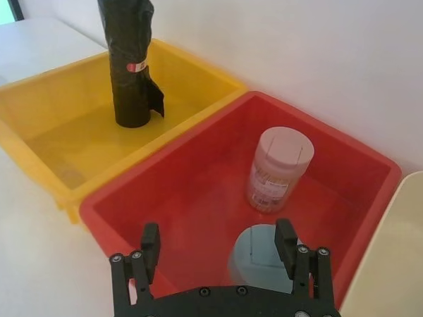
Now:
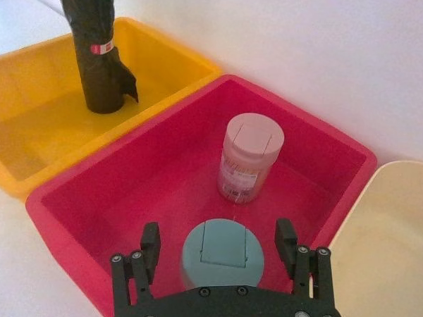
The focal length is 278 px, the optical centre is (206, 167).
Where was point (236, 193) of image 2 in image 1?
[266, 202]
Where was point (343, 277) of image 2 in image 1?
[372, 283]
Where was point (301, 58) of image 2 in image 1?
[323, 76]
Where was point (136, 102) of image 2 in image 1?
[162, 117]
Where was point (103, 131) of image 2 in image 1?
[133, 144]
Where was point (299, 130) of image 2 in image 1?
[322, 143]
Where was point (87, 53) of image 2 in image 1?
[122, 71]
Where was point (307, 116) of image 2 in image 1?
[330, 130]
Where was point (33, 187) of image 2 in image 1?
[84, 195]
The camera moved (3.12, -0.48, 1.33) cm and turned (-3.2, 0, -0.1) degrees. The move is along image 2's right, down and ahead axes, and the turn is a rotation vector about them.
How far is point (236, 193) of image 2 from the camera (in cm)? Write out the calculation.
In image 1: (266, 202)
Lens distortion: small
Corrected for the turn = (266, 202) rotated by (3.2, 0, 0.1) degrees = (266, 186)
Shift in x = 266 − 236 = 30 px
Pixels from centre = 266 − 206 = 60 px
Depth = (focal length × move right − pixels from centre × move ahead) ÷ shift = (278 × 3.12 − 60 × 1.33) ÷ 30 = (867.36 − 79.8) ÷ 30 = 787.56 ÷ 30 = 26.3 cm
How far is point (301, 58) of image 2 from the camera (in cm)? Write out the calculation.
In image 1: (323, 76)
Lens distortion: small
Corrected for the turn = (323, 76) rotated by (3.2, 0, 0.1) degrees = (326, 59)
Shift in x = 326 − 301 = 25 px
Pixels from centre = 326 − 206 = 120 px
Depth = (focal length × move right − pixels from centre × move ahead) ÷ shift = (278 × 3.12 − 120 × 1.33) ÷ 25 = (867.36 − 159.6) ÷ 25 = 707.76 ÷ 25 = 28.3 cm
